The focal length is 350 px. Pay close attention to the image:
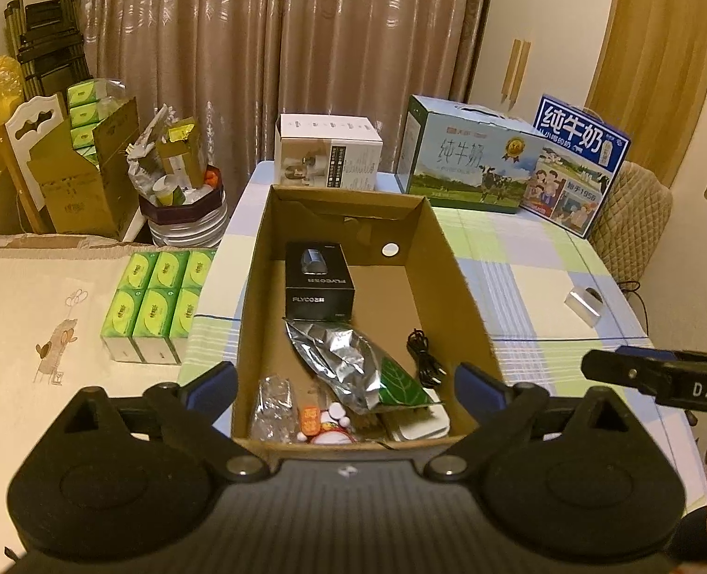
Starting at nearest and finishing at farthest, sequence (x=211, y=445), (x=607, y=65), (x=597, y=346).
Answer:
(x=211, y=445), (x=597, y=346), (x=607, y=65)

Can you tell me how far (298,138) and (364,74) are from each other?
1.067 metres

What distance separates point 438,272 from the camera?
0.415 meters

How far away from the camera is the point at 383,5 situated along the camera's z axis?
1.098m

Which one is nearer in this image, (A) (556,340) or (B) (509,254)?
(A) (556,340)

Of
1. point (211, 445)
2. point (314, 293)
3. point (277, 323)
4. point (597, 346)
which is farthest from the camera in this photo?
point (597, 346)

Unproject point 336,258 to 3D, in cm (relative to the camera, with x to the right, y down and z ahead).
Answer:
(-2.2, -3.7, 45.9)

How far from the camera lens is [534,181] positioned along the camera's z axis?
0.713m

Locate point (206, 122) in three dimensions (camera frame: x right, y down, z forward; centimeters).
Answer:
(-69.2, -77.8, 140.6)

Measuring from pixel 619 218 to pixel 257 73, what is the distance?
1.475 meters

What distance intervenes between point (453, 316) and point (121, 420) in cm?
34.6

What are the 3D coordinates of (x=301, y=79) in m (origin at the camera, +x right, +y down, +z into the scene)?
(-0.225, -0.914, 1.324)

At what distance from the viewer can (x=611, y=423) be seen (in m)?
0.069

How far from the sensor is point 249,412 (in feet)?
0.891

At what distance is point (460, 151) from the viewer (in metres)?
0.609

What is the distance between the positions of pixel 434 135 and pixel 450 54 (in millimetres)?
967

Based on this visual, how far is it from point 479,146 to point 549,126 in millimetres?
204

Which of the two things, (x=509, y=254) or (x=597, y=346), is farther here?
(x=509, y=254)

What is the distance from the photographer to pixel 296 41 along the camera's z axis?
3.852 ft

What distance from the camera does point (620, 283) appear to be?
0.933 meters

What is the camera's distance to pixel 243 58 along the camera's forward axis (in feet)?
4.042

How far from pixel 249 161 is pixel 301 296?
141.5 cm

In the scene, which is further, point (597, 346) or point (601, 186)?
point (601, 186)
